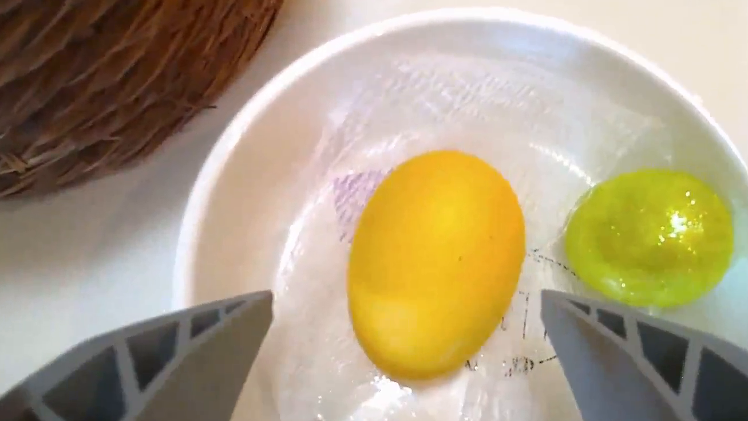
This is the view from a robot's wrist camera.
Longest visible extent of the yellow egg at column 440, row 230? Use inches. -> 2.1 in
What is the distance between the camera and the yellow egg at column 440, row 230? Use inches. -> 4.9 in
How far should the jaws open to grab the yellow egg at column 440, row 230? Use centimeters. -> 3.9 cm
